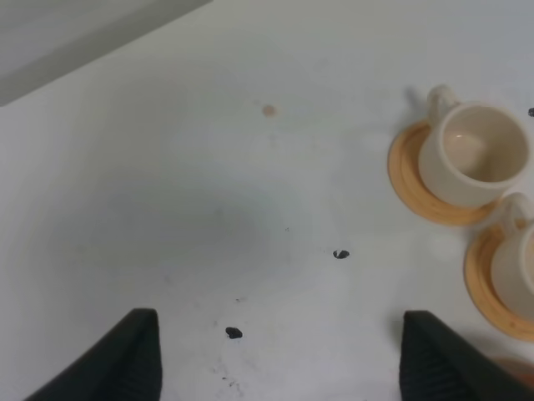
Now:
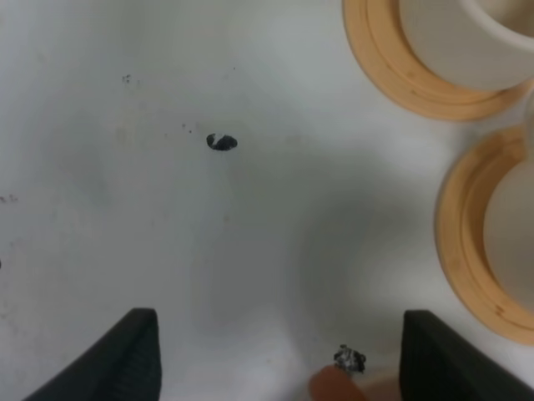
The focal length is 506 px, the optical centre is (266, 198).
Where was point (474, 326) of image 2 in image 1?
out of view
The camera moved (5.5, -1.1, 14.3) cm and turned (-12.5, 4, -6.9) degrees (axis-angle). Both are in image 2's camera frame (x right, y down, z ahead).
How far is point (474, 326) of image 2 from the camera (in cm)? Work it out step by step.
Match in image 1: out of view, so can't triangulate
Estimated depth ≈ 21.8 cm
